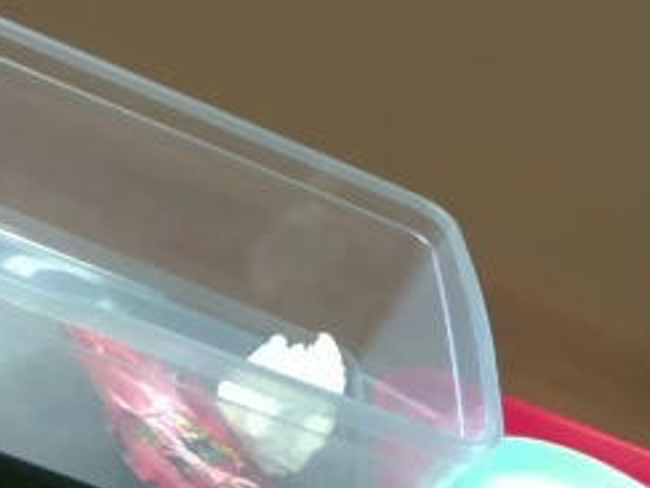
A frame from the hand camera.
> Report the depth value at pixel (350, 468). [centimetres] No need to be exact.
26 cm.
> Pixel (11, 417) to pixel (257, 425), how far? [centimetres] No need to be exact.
8 cm.
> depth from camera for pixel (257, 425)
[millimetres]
254 mm.
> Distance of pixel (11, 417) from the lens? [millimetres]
262 mm.
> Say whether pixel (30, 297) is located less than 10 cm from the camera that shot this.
No.
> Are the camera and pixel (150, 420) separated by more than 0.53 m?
No.
